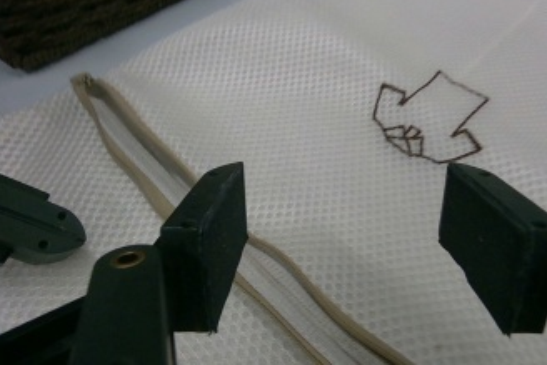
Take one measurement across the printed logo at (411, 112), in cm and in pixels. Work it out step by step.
Physical size ≈ 4.8 cm
Endpoints: (375, 107), (467, 121)
Size in the image = √((467 - 375)² + (121 - 107)²) = 93 px
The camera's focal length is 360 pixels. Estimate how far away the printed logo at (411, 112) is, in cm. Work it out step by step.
Distance from the camera = focal length × physical size / size in the image = 360 × 4.8 / 93 = 18.6 cm
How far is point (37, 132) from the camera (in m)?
0.177
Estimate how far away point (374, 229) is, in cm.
15.2
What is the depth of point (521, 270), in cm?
7.0
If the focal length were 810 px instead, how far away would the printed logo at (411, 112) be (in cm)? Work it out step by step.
Distance from the camera = focal length × physical size / size in the image = 810 × 4.8 / 93 = 41.8 cm
